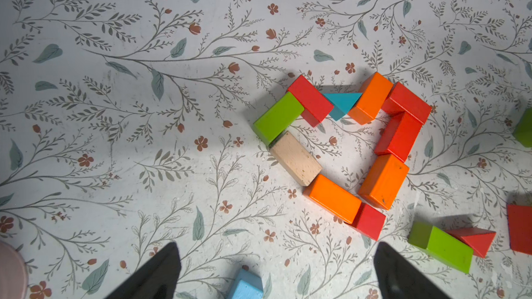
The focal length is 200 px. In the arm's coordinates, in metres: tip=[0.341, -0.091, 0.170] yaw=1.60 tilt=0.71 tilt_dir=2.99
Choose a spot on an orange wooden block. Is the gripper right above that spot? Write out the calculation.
Orange wooden block: pixel (324, 193)
Spot straight below the gripper: (257, 213)
Gap right in the image: about 0.076 m
Gap up in the image: about 0.023 m
Image right, in the arm's axes = (cos(yaw), sin(yaw)) = (cos(1.60), sin(1.60)) = (-0.029, 1.000)
Image up, in the arm's axes = (-sin(yaw), cos(yaw)) = (-1.000, -0.029)
Move = gap right * image right + gap up * image up = 0.076 * (-0.029, 1.000) + 0.023 * (-1.000, -0.029) = (-0.025, 0.075) m
Goal = tip + move = (0.341, -0.091) + (-0.025, 0.075) = (0.316, -0.016) m
Distance to move = sqrt((-0.025)^2 + 0.075^2) = 0.079 m
Lined up (within 0.02 m)? 0.079 >= 0.02, so no
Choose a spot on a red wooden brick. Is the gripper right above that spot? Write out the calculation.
Red wooden brick: pixel (318, 107)
Spot straight below the gripper: (257, 213)
Gap right in the image: about 0.073 m
Gap up in the image: about 0.120 m
Image right, in the arm's axes = (cos(yaw), sin(yaw)) = (cos(1.60), sin(1.60)) = (-0.029, 1.000)
Image up, in the arm's axes = (-sin(yaw), cos(yaw)) = (-1.000, -0.029)
Move = gap right * image right + gap up * image up = 0.073 * (-0.029, 1.000) + 0.120 * (-1.000, -0.029) = (-0.122, 0.070) m
Goal = tip + move = (0.341, -0.091) + (-0.122, 0.070) = (0.219, -0.021) m
Distance to move = sqrt((-0.122)^2 + 0.070^2) = 0.141 m
Lined up (within 0.02 m)? 0.141 >= 0.02, so no
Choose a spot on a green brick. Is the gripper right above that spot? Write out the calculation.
Green brick: pixel (431, 239)
Spot straight below the gripper: (257, 213)
Gap right in the image: about 0.207 m
Gap up in the image: about -0.030 m
Image right, in the arm's axes = (cos(yaw), sin(yaw)) = (cos(1.60), sin(1.60)) = (-0.029, 1.000)
Image up, in the arm's axes = (-sin(yaw), cos(yaw)) = (-1.000, -0.029)
Move = gap right * image right + gap up * image up = 0.207 * (-0.029, 1.000) + (-0.030) * (-1.000, -0.029) = (0.024, 0.208) m
Goal = tip + move = (0.341, -0.091) + (0.024, 0.208) = (0.365, 0.117) m
Distance to move = sqrt(0.024^2 + 0.208^2) = 0.209 m
Lined up (within 0.02 m)? 0.209 >= 0.02, so no
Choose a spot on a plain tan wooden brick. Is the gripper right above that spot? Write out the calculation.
Plain tan wooden brick: pixel (289, 152)
Spot straight below the gripper: (257, 213)
Gap right in the image: about 0.034 m
Gap up in the image: about 0.066 m
Image right, in the arm's axes = (cos(yaw), sin(yaw)) = (cos(1.60), sin(1.60)) = (-0.029, 1.000)
Image up, in the arm's axes = (-sin(yaw), cos(yaw)) = (-1.000, -0.029)
Move = gap right * image right + gap up * image up = 0.034 * (-0.029, 1.000) + 0.066 * (-1.000, -0.029) = (-0.067, 0.032) m
Goal = tip + move = (0.341, -0.091) + (-0.067, 0.032) = (0.274, -0.059) m
Distance to move = sqrt((-0.067)^2 + 0.032^2) = 0.074 m
Lined up (within 0.02 m)? 0.074 >= 0.02, so no
